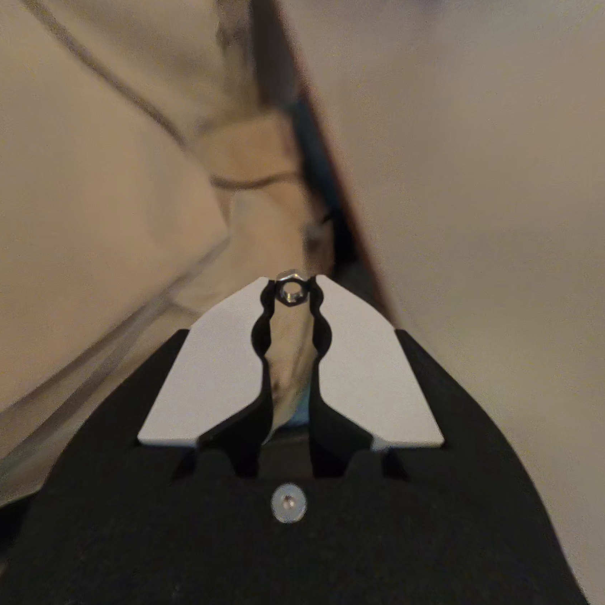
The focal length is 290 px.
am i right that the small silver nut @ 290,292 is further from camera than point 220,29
No.
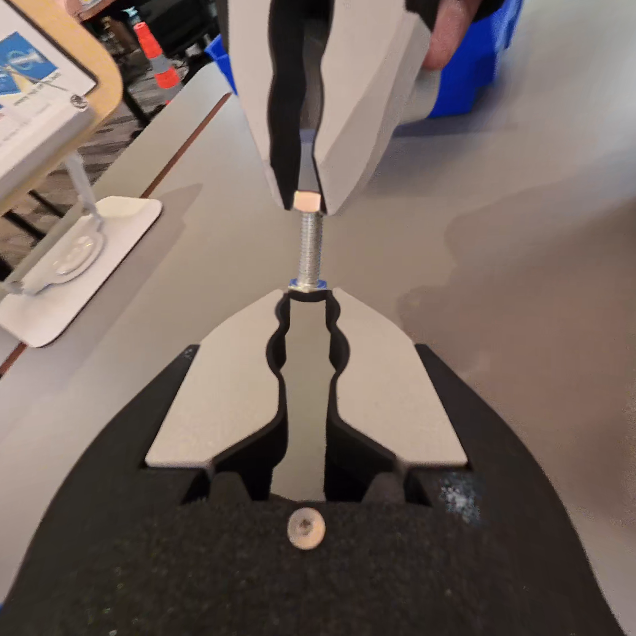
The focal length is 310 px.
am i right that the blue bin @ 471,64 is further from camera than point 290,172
Yes.
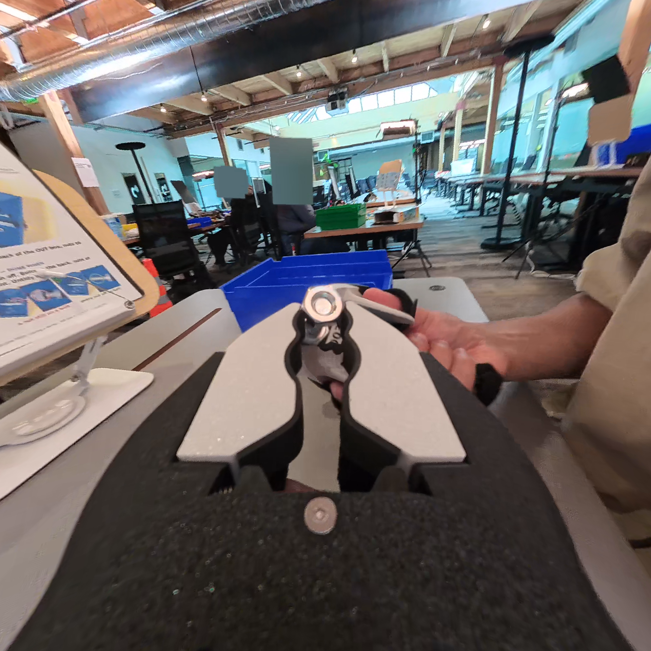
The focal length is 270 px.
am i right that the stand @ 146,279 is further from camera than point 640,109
No.
